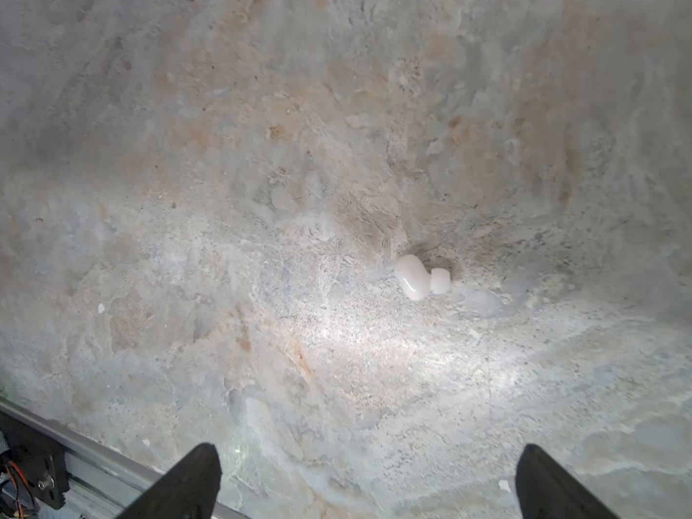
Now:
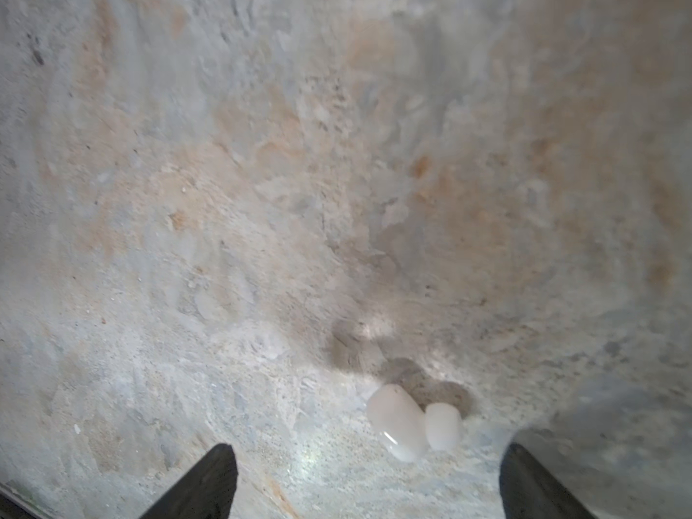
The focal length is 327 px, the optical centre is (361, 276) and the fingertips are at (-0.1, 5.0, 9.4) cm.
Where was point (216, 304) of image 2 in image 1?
[289, 197]
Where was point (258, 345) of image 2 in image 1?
[315, 230]
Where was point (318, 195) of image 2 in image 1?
[388, 129]
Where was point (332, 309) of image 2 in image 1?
[379, 206]
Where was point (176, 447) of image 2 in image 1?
[211, 319]
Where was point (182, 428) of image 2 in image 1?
[223, 301]
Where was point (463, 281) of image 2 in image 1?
[466, 192]
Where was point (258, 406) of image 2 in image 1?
[301, 279]
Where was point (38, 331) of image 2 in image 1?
[92, 211]
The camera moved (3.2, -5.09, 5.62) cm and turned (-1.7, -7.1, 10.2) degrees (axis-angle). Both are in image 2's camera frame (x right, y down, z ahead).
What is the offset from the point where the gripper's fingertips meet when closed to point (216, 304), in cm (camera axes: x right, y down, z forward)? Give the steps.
Same point in image 1: (289, 197)
Lens distortion: small, but non-square pixels can throw off triangulation
Depth ~ 12.9 cm
Right of the camera = (x - centre x) * depth / focal length = (216 - 361) * 12.9 / 327 = -5.7 cm
Down from the camera = (y - centre y) * depth / focal length = (304 - 276) * 12.9 / 327 = 1.1 cm
From the fingertips = (right, down, depth) - fingertips = (-5.7, 1.1, 12.9) - (-0.1, 5.0, 9.4) = (-5.6, -3.9, 3.5) cm
Between the fingers? no
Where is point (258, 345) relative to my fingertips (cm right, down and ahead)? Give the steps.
Same point in image 1: (315, 230)
Lens distortion: small
Corrected for the turn = (315, 230) rotated by (1.7, 7.1, -10.2) degrees = (347, 226)
Disparity in y = 226 - 345 = -119 px
Pixels from centre = 226 - 276 = -50 px
Depth = (focal length * move down - pixels from centre * move ahead) / disparity = (327 * (-5.09) - (-50) * 5.62) / (-119) = (-1664.43 - (-281)) / (-119) = -1383.43 / (-119) = 11.6 cm
Right of the camera ~ -3.6 cm
Down from the camera ~ 2.3 cm
From the fingertips = (right, down, depth) - fingertips = (-3.6, 2.3, 11.6) - (-0.1, 5.0, 9.4) = (-3.5, -2.7, 2.2) cm
Between the fingers? no
